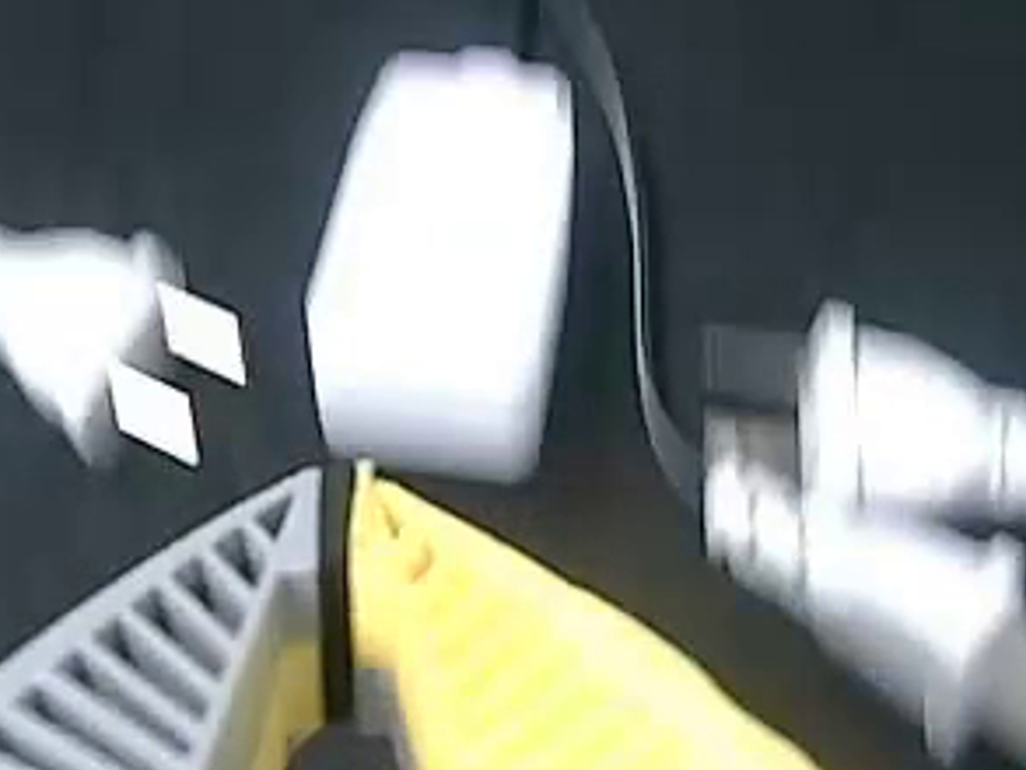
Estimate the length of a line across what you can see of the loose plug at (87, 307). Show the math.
Actual size ≈ 2.8 cm
Opposite edges: (18, 384), (152, 237)
Apparent size = √((152 − 18)² + (384 − 237)²) = 199 px
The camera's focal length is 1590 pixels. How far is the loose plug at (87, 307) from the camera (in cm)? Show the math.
Distance from the camera = focal length × actual size / apparent size = 1590 × 2.8 / 199 = 22.4 cm
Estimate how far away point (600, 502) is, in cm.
20.7
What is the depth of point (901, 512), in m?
0.194
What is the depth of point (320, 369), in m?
0.205
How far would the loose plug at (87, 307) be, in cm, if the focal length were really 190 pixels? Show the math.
Distance from the camera = focal length × actual size / apparent size = 190 × 2.8 / 199 = 2.7 cm
